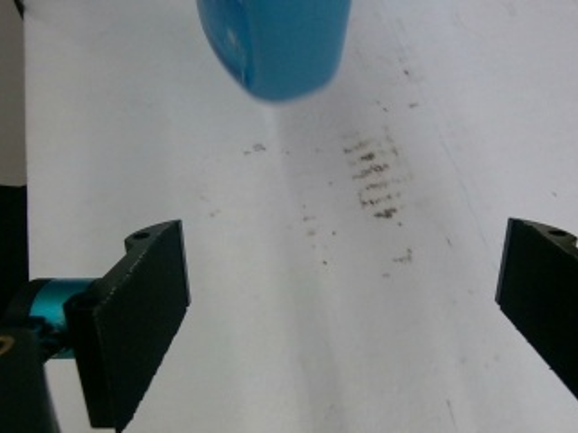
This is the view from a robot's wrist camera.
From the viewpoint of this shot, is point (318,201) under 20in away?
Yep
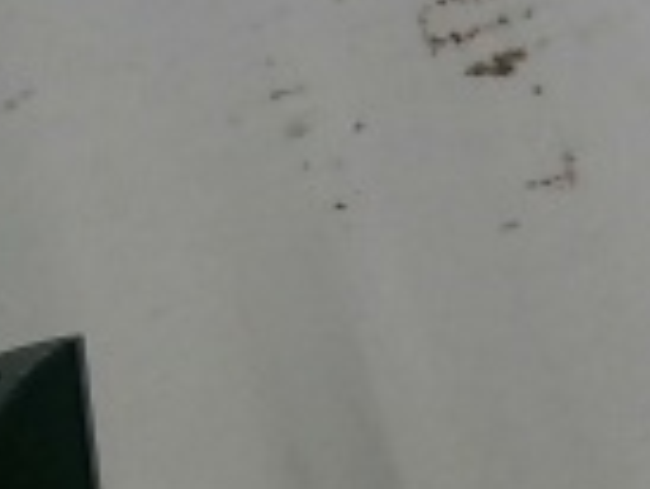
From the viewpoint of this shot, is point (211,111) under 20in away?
Yep
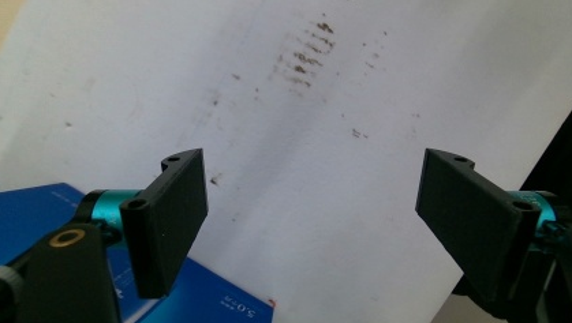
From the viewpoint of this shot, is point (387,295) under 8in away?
Nope
